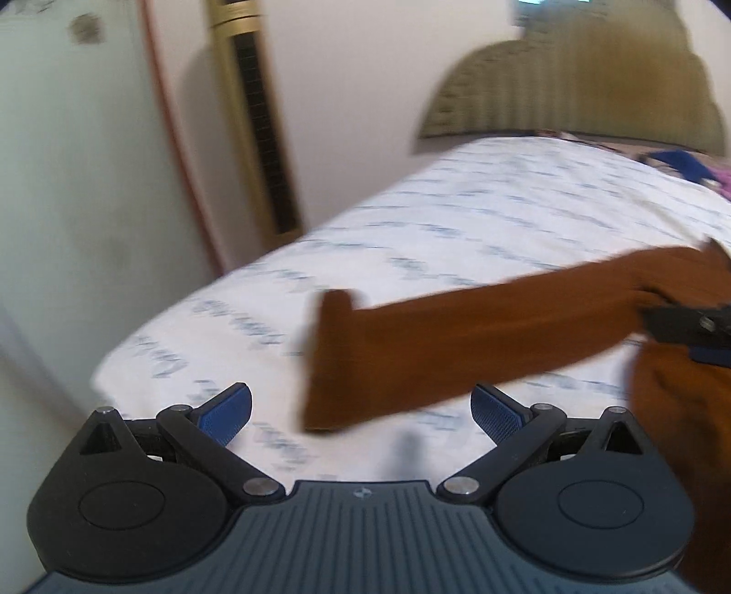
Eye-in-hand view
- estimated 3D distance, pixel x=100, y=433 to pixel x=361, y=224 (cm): 36.9
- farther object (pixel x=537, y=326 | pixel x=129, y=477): pixel x=537, y=326
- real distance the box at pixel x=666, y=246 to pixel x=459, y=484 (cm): not in view
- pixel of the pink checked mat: can't see any pink checked mat
